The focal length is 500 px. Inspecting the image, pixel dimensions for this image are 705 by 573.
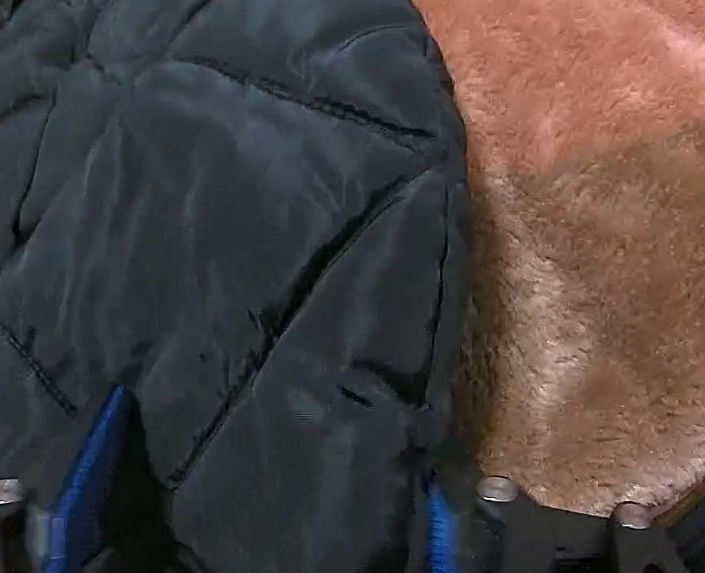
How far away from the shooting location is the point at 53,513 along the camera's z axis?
0.06 metres

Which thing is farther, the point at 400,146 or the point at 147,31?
the point at 147,31

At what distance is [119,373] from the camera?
0.354 feet

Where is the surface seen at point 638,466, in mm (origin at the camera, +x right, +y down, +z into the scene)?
(69, 41, 97)

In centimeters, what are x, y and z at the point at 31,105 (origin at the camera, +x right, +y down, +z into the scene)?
(-11.7, -6.9, 14.7)

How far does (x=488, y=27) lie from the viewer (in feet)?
0.47

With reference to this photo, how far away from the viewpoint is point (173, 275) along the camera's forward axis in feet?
0.36

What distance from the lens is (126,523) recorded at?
0.305ft

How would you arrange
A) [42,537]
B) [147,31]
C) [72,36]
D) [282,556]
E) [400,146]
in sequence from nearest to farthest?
[42,537] < [282,556] < [400,146] < [147,31] < [72,36]

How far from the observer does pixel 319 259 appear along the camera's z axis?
0.321 ft

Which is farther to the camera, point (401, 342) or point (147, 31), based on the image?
point (147, 31)

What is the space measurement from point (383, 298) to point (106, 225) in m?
0.08

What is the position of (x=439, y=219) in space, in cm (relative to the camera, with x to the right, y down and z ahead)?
(1.7, -1.3, 9.6)

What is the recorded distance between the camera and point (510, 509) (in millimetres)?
74

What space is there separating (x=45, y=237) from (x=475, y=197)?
121 mm

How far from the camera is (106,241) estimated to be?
116 millimetres

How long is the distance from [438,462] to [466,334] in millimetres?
38

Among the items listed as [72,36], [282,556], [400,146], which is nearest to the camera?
[282,556]

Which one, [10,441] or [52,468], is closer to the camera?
[52,468]

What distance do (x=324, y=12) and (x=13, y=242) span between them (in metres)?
0.12

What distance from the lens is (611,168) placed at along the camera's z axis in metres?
0.12
